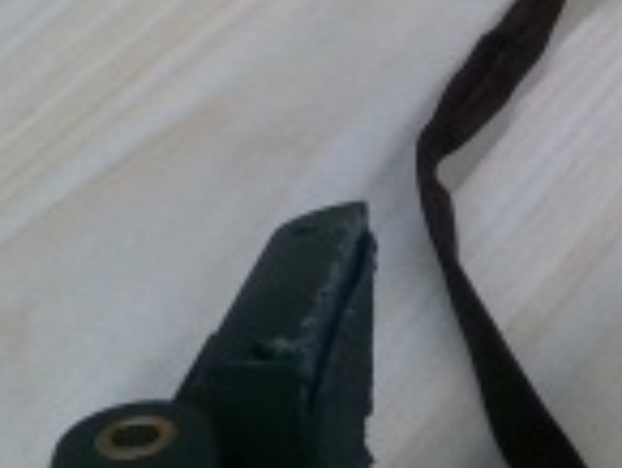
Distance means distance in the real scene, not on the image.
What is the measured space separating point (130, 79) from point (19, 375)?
0.173ft

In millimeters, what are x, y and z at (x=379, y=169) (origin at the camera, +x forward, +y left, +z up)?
(155, -12, 11)

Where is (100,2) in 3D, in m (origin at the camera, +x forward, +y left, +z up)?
(0.176, 0.037, 0.042)

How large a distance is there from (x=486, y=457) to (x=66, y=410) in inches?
2.52

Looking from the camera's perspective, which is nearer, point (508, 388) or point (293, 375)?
point (293, 375)

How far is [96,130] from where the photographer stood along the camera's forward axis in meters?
0.17

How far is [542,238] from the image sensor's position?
14.6 centimetres

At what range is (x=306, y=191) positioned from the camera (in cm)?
15.6

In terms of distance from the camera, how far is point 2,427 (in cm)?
15.1

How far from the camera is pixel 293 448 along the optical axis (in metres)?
0.07

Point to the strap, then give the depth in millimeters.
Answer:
(512, 392), 135 millimeters

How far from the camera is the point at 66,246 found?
160 mm

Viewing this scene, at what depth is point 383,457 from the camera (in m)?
0.14

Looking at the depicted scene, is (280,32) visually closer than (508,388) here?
No

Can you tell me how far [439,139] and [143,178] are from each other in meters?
0.05

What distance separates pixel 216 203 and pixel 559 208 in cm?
5.6

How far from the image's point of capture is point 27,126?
169mm

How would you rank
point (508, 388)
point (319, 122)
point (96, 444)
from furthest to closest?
point (319, 122), point (508, 388), point (96, 444)
